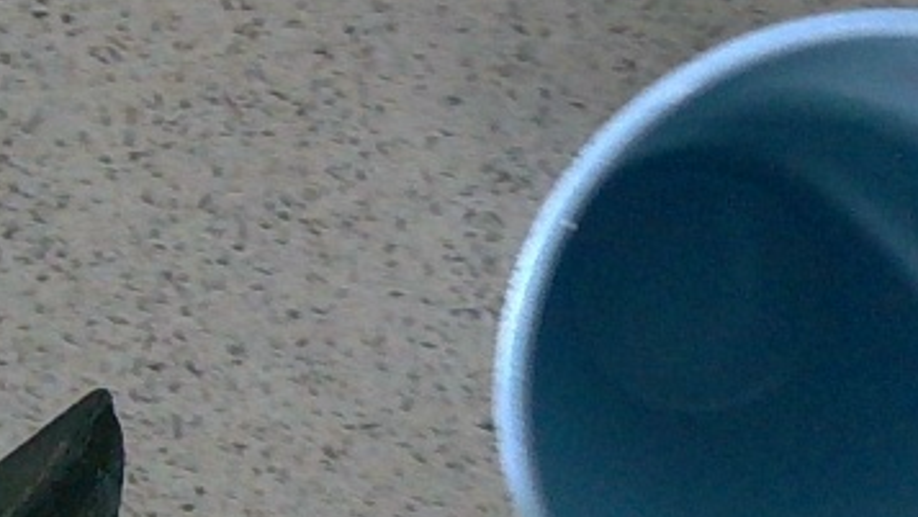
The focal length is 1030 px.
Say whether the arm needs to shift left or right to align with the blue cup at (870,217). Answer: right
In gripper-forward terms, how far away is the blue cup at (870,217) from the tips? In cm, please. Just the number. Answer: 8
